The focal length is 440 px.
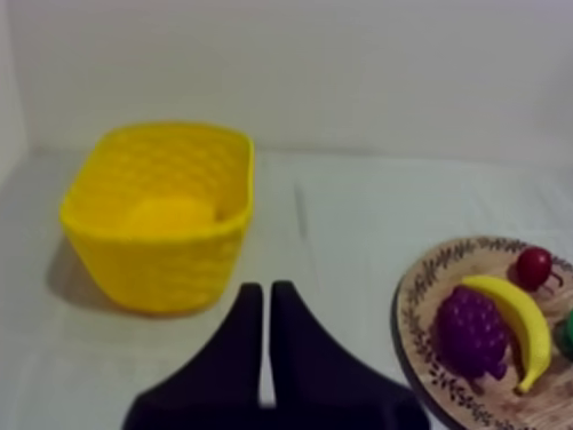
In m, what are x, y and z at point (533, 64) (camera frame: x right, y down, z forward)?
(0.446, -0.268, 0.670)

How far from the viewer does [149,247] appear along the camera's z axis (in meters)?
0.372

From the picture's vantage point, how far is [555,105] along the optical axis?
2.343 feet

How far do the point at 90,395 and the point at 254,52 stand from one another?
52.8 centimetres

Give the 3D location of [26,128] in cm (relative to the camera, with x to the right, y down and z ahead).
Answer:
(-46.1, -15.6, 68.1)

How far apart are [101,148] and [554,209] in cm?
71.3

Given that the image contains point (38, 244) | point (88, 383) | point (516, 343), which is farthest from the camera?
point (38, 244)

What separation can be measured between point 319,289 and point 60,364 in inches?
11.60

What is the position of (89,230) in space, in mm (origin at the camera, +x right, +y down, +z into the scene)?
(-176, 14, 369)

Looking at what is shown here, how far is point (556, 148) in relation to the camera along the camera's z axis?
764 mm

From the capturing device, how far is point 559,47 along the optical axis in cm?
65.2

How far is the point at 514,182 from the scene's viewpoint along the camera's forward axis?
72.5cm

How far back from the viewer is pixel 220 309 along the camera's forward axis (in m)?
0.461

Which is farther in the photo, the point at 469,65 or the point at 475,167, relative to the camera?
the point at 475,167

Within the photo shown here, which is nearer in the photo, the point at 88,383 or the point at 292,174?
the point at 88,383

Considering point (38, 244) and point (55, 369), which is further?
point (38, 244)

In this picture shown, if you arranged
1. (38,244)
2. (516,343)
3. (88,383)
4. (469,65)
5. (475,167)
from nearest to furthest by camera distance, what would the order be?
(88,383), (516,343), (38,244), (469,65), (475,167)

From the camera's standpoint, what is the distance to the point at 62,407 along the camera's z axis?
0.342 m

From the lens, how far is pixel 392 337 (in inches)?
17.61

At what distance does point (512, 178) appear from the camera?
0.734 metres

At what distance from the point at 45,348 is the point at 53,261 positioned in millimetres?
138

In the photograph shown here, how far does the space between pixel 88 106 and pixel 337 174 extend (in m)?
0.429

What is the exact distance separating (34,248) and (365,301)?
1.379ft
